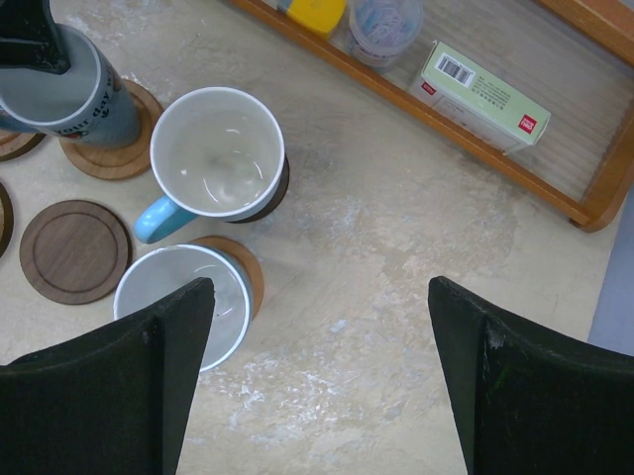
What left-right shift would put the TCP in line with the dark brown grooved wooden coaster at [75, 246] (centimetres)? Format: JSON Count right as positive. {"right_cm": -21.1}
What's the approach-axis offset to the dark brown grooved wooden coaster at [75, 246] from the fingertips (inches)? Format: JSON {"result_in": 4.8}
